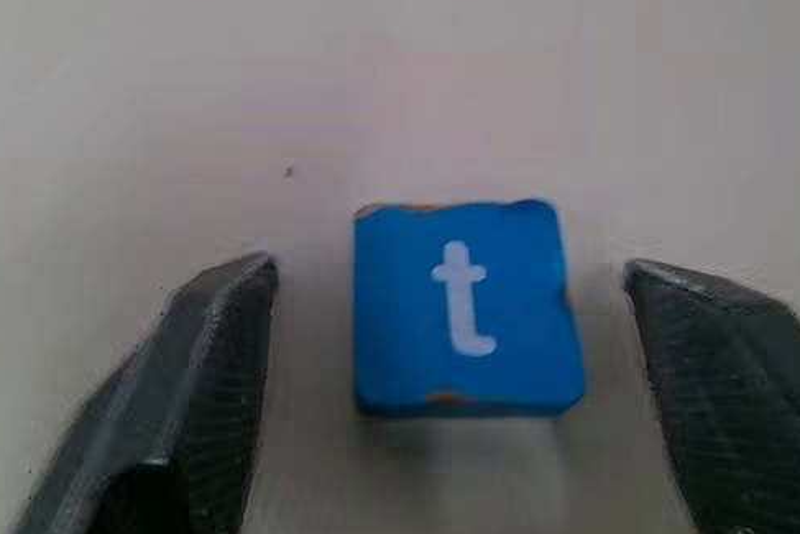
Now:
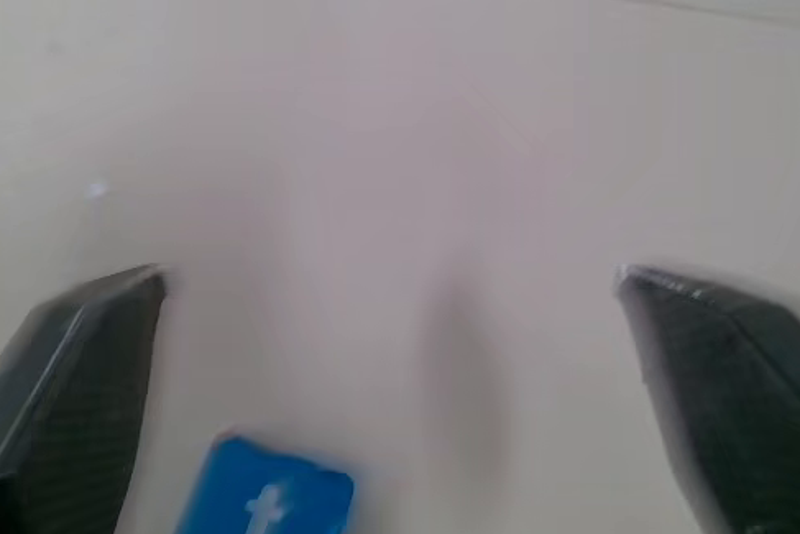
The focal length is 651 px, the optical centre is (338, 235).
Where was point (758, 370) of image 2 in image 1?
on the gripper
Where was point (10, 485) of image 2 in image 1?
on the gripper
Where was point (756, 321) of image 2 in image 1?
on the gripper
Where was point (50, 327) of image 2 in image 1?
on the gripper
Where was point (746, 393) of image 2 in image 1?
on the gripper
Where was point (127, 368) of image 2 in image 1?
on the gripper
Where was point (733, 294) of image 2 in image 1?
on the gripper
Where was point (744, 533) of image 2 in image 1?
on the gripper
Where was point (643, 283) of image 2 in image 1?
on the gripper
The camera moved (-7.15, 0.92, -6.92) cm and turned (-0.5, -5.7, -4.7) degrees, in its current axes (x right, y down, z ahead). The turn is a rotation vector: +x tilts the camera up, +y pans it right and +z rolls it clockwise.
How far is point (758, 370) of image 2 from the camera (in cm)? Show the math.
Match in image 1: it moves with the camera, so can't triangulate
Estimated depth ≈ 6.7 cm
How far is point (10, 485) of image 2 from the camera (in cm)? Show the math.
Match in image 1: it moves with the camera, so can't triangulate
Estimated depth ≈ 5.7 cm
